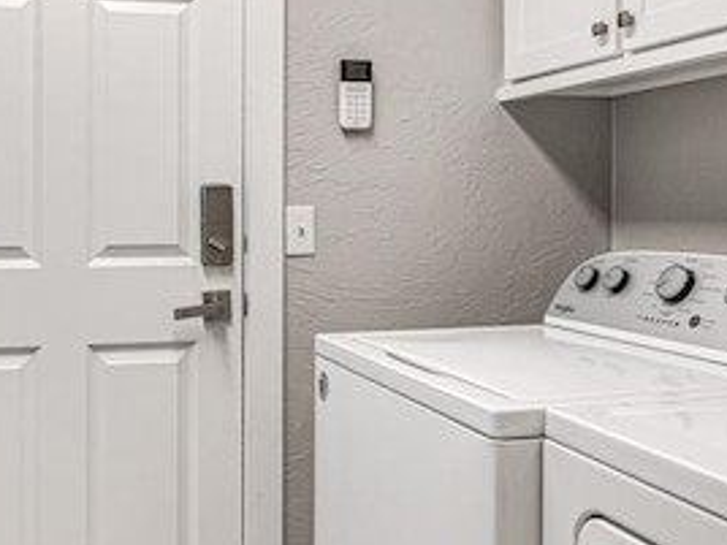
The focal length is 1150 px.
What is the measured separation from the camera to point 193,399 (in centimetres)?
255

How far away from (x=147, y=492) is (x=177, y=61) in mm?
946

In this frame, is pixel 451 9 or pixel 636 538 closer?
pixel 636 538

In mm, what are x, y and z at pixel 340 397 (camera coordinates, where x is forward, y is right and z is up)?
(1980, -39, -217)

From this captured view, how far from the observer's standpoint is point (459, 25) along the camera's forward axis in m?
2.70

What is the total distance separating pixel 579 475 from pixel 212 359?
1390 millimetres

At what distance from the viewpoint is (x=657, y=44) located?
1.93 m

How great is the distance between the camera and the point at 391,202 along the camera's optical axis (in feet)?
8.72

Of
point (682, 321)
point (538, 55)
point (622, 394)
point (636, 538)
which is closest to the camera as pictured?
point (636, 538)

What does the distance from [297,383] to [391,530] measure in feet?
2.99

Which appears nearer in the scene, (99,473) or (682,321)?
(682,321)

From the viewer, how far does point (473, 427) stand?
4.70 ft

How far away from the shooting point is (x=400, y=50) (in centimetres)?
266

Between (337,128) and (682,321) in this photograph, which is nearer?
(682,321)

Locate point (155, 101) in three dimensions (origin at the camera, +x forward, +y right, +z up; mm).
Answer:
(2511, -448, 369)

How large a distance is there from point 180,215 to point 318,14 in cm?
55

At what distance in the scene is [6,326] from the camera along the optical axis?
2438mm

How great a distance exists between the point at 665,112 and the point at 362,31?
71 cm

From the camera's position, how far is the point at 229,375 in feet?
8.40

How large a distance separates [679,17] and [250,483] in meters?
1.37

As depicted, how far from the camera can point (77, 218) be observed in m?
2.47

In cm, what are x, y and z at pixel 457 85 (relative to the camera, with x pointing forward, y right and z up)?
(270, 22, 44)

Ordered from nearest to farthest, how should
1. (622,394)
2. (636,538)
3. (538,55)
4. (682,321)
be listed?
(636,538) → (622,394) → (682,321) → (538,55)
